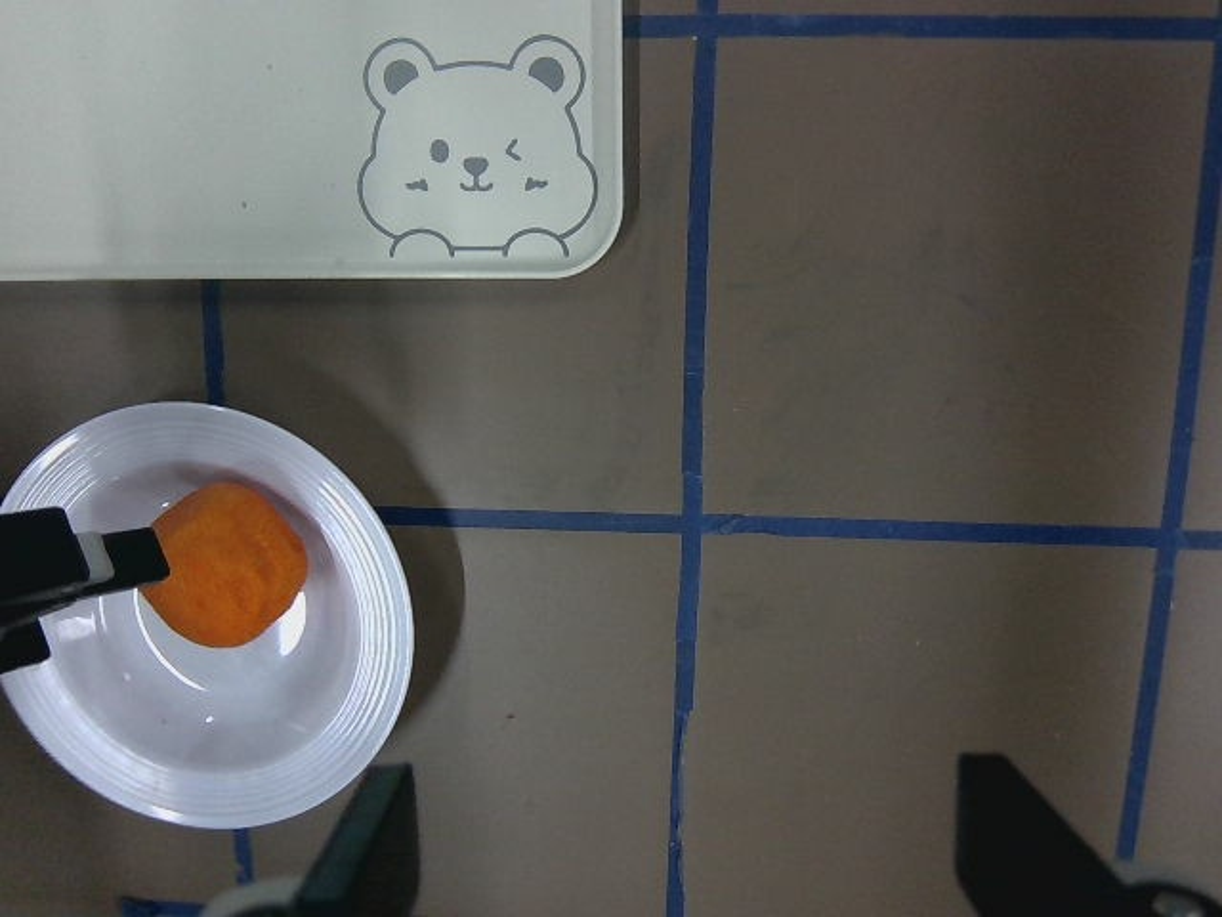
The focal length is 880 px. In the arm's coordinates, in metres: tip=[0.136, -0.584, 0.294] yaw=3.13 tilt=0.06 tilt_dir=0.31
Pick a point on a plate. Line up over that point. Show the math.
Plate: pixel (201, 736)
Going straight down, the gripper lands at: (674, 507)
Gap right in the image ~ -0.256 m
Gap up in the image ~ -0.123 m
Image right, in the arm's axes = (cos(yaw), sin(yaw)) = (cos(3.13), sin(3.13)) = (-1.000, 0.012)
Image up, in the arm's axes = (-sin(yaw), cos(yaw)) = (-0.012, -1.000)
Move = gap right * image right + gap up * image up = -0.256 * (-1.000, 0.012) + (-0.123) * (-0.012, -1.000) = (0.257, 0.120) m
Target = tip + move = (0.136, -0.584) + (0.257, 0.120) = (0.393, -0.464) m
Length of the move = sqrt(0.257**2 + 0.120**2) = 0.284 m
Lined up before moving (within 0.02 m)? 0.284 >= 0.02, so no
